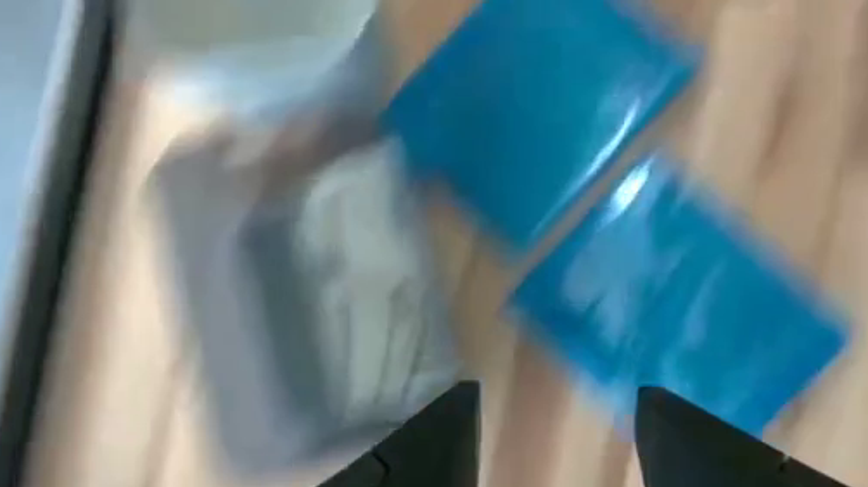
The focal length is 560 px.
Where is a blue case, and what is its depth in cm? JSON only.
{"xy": [661, 301], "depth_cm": 36.5}
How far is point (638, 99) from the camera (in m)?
0.373
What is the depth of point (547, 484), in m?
0.369
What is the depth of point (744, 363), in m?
0.359
